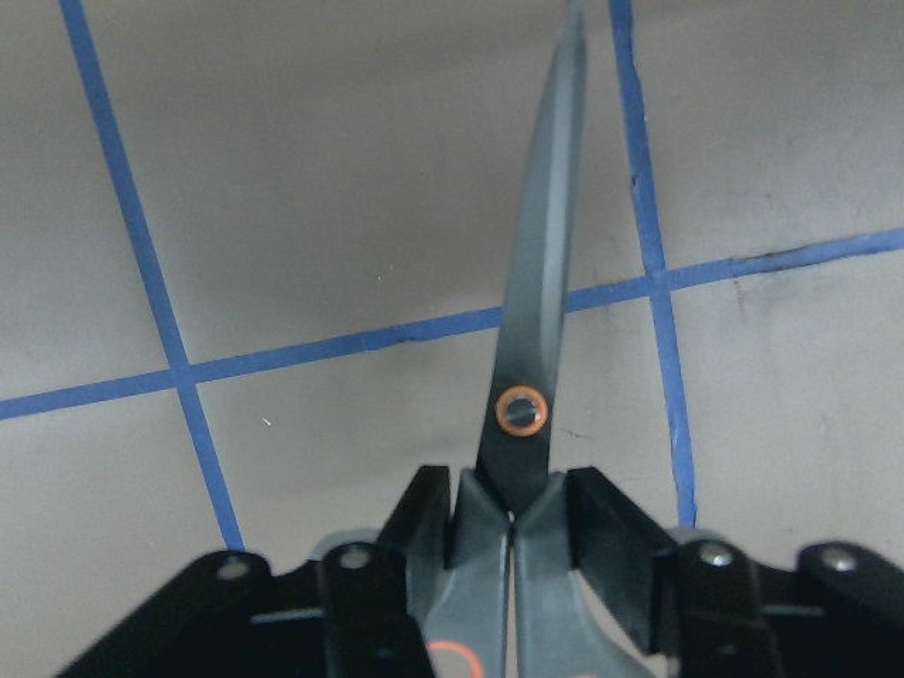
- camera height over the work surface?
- 31.6 cm.
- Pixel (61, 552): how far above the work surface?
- 0.0 cm.
